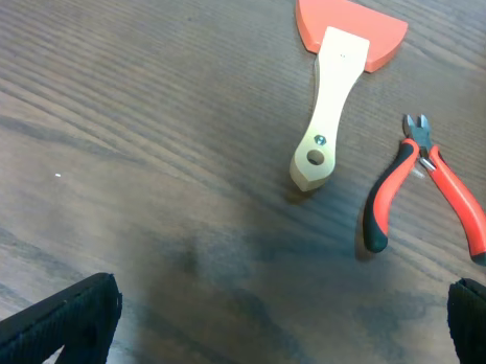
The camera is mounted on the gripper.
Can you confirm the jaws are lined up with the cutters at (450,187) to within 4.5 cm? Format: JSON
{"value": false}

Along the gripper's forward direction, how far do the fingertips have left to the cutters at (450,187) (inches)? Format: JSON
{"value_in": 4.8}

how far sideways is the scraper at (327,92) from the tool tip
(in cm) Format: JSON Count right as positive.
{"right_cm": 2.7}

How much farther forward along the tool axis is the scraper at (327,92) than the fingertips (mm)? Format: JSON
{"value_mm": 151}

